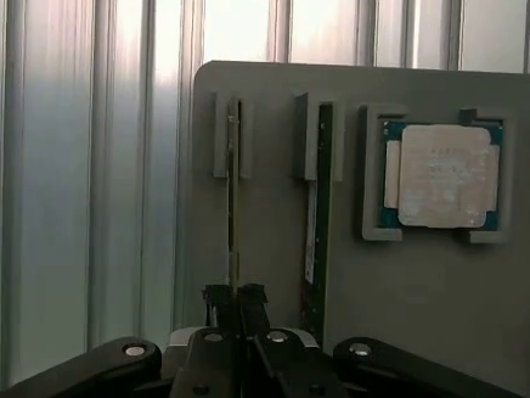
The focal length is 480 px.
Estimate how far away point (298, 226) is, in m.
0.212
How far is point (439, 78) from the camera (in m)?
0.213
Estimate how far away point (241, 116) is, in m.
0.192
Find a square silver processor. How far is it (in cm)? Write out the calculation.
Position in the image: (447, 172)
Edges: (447, 125), (447, 228)
Span in pixels = 228 - 125 = 103 px
Physical span: about 4.3 cm
Depth = focal length * physical span / span in pixels = 480 * 4.3 / 103 = 20.0 cm
